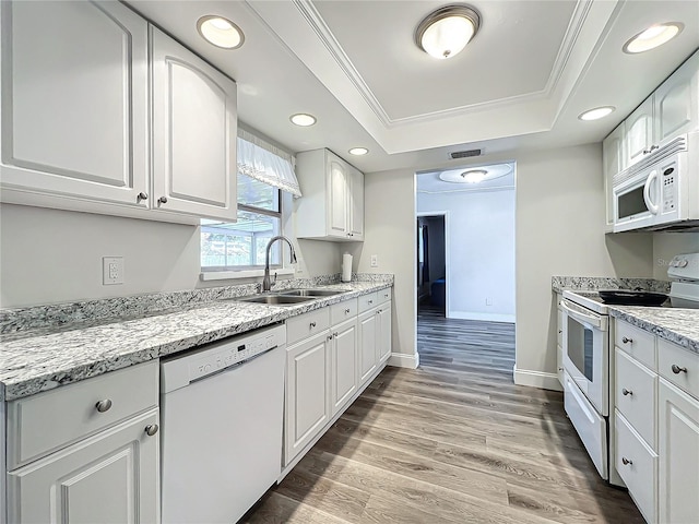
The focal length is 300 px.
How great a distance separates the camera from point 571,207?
2.68m

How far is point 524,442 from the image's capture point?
6.23ft

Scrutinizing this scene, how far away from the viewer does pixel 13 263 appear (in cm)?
107

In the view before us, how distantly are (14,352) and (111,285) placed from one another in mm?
593

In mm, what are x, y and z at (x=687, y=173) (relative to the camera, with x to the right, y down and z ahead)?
(1600, -421, 1405)

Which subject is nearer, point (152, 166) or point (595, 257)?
point (152, 166)

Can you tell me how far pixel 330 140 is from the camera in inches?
97.6

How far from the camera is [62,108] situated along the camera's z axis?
0.98m

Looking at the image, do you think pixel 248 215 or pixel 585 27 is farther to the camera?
pixel 248 215

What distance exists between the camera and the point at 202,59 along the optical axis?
1.45 metres

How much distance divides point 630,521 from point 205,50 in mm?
2898

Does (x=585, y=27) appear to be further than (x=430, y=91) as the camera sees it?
No

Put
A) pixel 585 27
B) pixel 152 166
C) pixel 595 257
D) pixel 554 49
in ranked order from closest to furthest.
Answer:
pixel 152 166, pixel 585 27, pixel 554 49, pixel 595 257

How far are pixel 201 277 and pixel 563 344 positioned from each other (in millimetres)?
2696

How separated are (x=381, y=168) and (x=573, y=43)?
1874 mm

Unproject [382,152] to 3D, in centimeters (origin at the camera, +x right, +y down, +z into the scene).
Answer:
(31, -103, 278)

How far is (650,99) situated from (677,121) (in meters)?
0.34

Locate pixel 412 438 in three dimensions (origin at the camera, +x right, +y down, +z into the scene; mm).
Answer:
(413, 1160, 1953)

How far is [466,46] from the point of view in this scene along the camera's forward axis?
177cm

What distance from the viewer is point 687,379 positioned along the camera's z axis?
38.3 inches

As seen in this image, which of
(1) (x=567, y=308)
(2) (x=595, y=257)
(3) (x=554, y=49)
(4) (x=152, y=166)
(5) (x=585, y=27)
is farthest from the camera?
(2) (x=595, y=257)

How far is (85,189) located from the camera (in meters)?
1.04

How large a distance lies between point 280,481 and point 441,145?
2.73 metres
